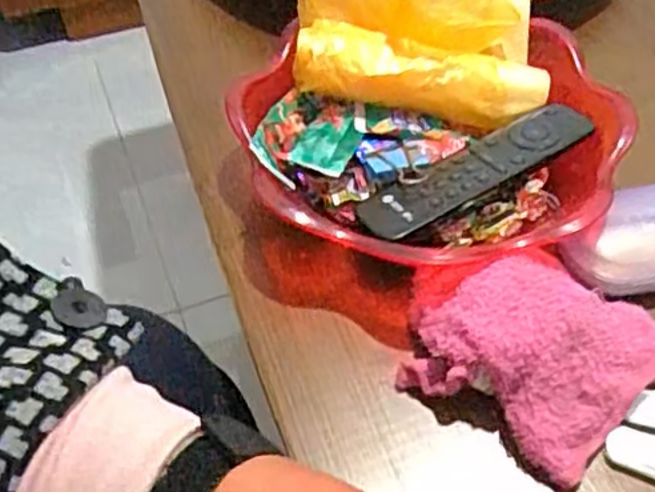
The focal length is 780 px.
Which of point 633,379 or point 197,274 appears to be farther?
point 197,274

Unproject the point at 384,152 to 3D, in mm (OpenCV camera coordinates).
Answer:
(32, -52, 432)

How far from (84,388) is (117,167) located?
1.086 m

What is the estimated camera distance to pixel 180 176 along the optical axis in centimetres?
134.0

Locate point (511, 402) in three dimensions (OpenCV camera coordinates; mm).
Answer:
(82, 69, 339)

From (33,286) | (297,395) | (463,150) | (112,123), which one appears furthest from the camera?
(112,123)

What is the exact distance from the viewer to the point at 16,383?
294 millimetres

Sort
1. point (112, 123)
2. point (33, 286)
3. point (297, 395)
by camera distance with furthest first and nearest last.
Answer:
point (112, 123), point (297, 395), point (33, 286)

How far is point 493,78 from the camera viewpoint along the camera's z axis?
17.47 inches

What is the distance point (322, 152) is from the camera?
0.425 m

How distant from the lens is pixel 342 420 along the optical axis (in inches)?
14.39

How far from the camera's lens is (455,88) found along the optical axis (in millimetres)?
438

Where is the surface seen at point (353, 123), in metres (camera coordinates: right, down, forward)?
(0.015, -0.070, 0.442)

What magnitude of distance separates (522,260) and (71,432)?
0.210 metres

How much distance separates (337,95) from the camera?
0.445 meters

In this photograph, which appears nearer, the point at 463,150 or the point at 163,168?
the point at 463,150

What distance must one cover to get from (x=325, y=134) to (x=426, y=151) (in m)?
0.058

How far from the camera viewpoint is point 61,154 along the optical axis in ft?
4.324

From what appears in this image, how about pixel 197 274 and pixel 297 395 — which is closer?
pixel 297 395

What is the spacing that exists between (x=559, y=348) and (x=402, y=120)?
175mm

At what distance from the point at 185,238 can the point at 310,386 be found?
3.439 feet

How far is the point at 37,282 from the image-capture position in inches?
12.93

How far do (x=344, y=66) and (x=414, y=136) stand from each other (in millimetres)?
56
